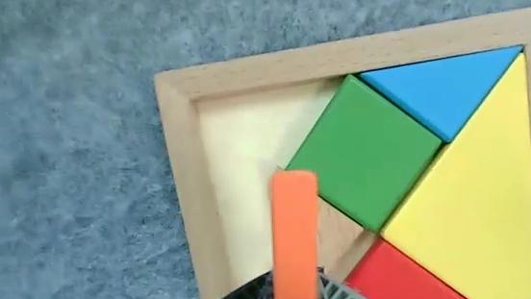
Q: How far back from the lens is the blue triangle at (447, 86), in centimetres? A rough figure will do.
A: The blue triangle at (447, 86) sits about 13 centimetres away.
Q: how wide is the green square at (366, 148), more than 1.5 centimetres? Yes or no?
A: yes
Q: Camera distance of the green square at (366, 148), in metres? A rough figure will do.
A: Somewhere near 0.13 metres.
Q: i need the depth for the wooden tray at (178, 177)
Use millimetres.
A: 140 millimetres, roughly.
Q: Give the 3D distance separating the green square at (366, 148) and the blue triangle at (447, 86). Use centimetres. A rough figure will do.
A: It comes to 3 centimetres.
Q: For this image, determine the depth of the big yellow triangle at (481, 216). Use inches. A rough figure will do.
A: The depth is 5 inches.
